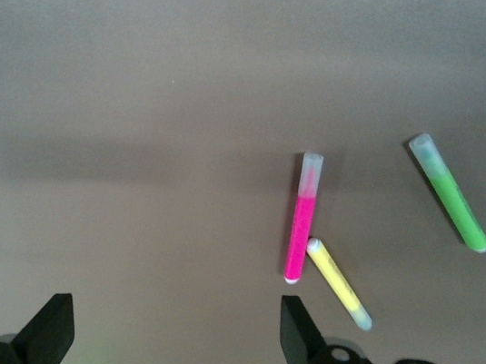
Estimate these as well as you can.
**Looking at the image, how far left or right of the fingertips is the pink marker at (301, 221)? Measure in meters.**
0.098m right.

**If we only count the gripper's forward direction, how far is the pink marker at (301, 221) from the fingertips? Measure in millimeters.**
140mm.

